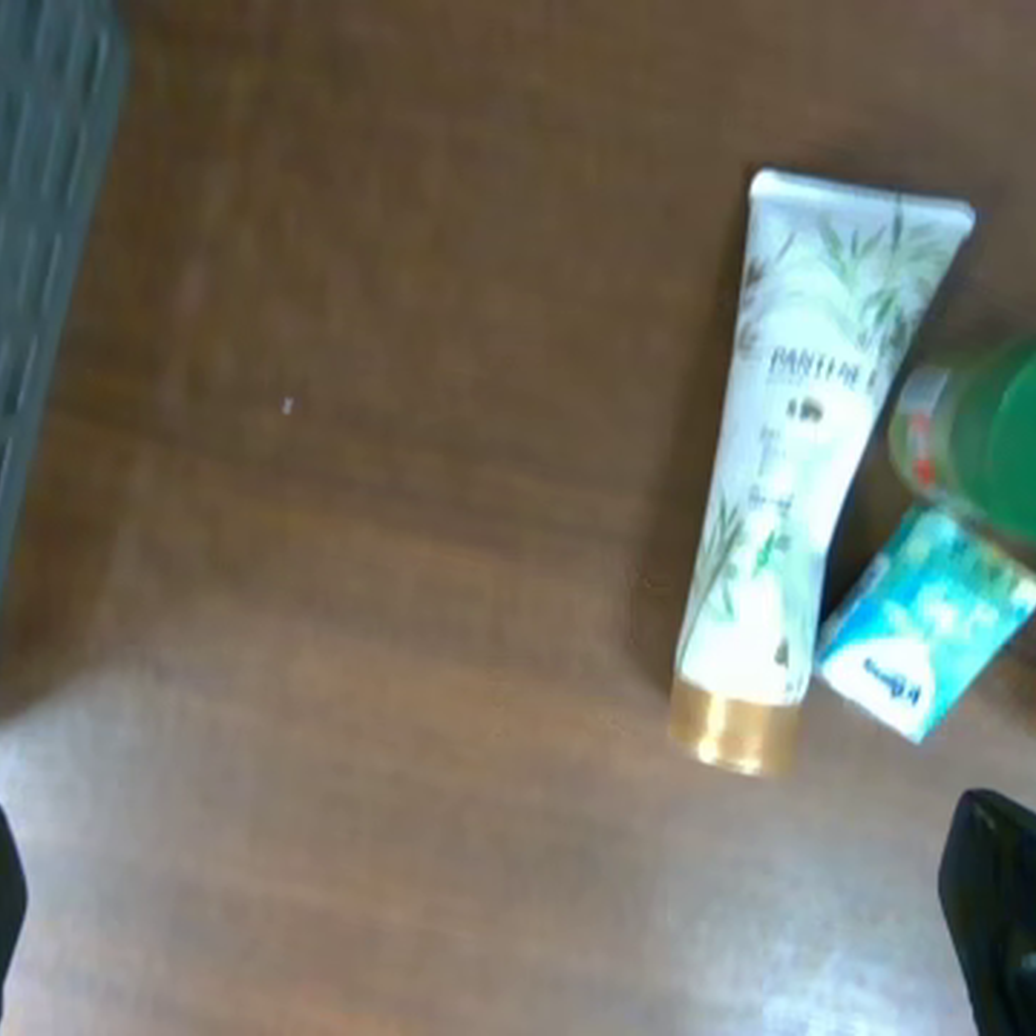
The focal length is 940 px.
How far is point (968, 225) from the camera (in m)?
0.32
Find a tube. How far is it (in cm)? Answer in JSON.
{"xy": [853, 246], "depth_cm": 32.7}
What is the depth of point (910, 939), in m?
0.39
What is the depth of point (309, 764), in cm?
39.3
